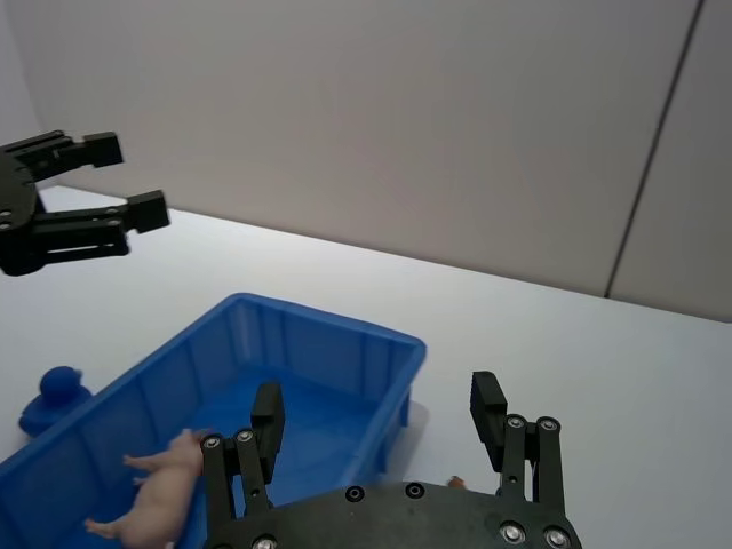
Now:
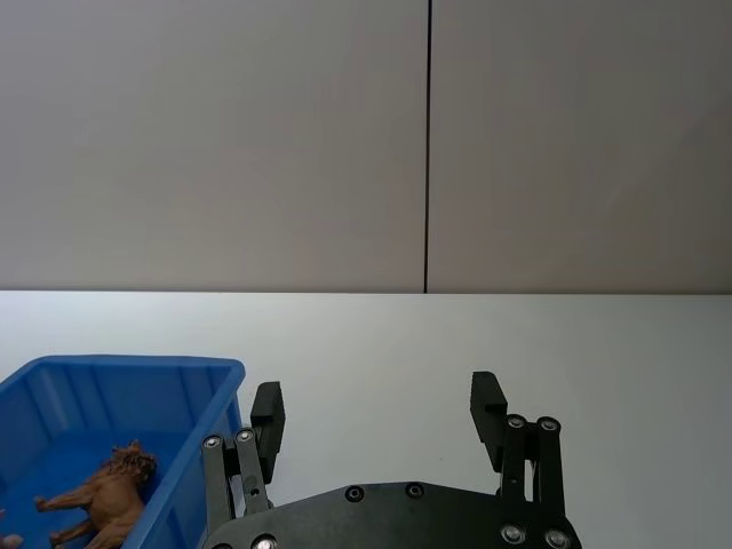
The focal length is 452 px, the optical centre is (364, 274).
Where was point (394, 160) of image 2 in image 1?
[610, 146]
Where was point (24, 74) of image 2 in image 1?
[249, 16]
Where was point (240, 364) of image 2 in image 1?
[423, 345]
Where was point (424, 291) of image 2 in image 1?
[606, 295]
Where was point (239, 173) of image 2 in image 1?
[431, 136]
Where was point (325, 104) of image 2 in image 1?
[545, 73]
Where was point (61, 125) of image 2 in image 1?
[271, 67]
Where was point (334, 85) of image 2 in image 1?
[562, 51]
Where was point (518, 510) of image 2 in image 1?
on the gripper
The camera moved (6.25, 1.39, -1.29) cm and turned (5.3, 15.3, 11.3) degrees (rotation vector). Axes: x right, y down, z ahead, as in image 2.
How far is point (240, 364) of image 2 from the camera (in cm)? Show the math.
Same point in image 1: (423, 345)
Lens distortion: small
With the camera's turn undone = (423, 345) rotated by (-5.3, -15.3, -11.3) degrees = (319, 387)
Shift in x = 319 - 240 = 79 px
Pixels from centre = 319 - 364 = -45 px
Depth = (focal length * move right - pixels from centre * move ahead) / shift = (452 * 6.25 - (-45) * (-1.29)) / 79 = (2825 - 58.05) / 79 = 2766.95 / 79 = 35.0 cm
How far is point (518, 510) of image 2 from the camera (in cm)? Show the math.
Same point in image 1: it moves with the camera, so can't triangulate
Depth by eye ~ 10.5 cm
